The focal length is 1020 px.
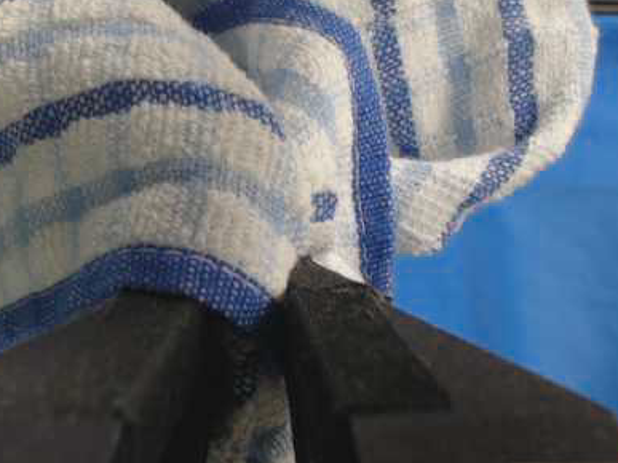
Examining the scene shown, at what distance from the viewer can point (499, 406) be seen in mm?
92

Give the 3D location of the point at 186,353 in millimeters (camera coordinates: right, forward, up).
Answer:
(-15, 120, -14)

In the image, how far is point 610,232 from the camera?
26.06 inches

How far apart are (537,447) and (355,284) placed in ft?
0.198

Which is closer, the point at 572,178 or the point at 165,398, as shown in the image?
the point at 165,398

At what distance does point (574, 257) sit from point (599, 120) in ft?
0.397

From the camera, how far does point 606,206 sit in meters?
0.674

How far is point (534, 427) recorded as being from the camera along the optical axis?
0.286 feet

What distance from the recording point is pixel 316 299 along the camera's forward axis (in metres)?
0.130

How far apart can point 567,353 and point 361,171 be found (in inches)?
18.63

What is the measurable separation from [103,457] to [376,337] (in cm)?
3.9

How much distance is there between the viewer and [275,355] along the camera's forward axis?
137 millimetres

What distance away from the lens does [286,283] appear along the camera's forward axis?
0.140m

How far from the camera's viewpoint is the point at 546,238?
25.89 inches

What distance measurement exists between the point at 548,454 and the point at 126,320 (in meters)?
0.054

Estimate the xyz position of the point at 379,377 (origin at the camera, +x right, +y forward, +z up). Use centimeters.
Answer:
(0.7, 9.9, -1.4)

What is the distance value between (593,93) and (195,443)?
64.9cm

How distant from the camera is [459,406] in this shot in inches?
3.64

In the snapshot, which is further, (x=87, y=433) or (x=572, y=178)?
(x=572, y=178)

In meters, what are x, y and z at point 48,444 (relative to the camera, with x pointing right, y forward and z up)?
(-0.021, 0.081, -0.017)
